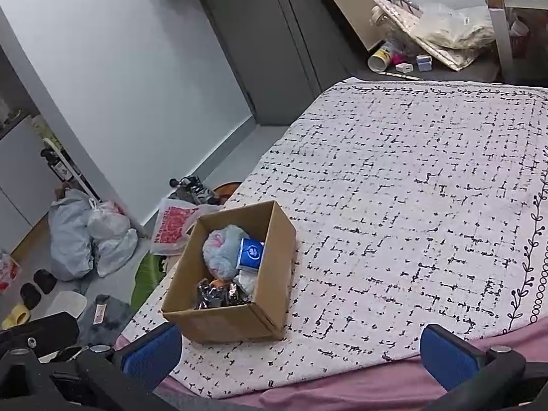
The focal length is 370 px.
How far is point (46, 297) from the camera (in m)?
1.625
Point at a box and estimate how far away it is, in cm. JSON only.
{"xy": [259, 320], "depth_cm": 47.0}
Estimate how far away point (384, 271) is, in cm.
51.8
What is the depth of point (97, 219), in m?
1.462
